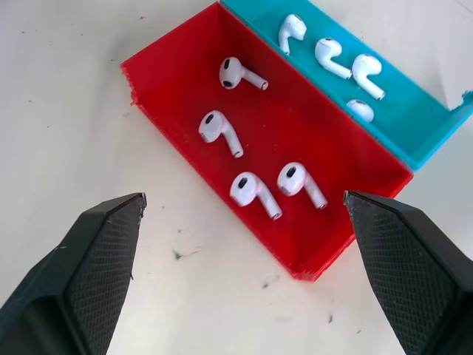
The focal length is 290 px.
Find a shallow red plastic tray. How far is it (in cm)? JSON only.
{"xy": [286, 123], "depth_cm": 24.2}
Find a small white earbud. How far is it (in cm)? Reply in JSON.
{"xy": [216, 125], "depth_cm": 22.4}
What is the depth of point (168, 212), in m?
0.214
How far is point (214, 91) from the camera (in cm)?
24.9
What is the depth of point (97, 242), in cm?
6.7
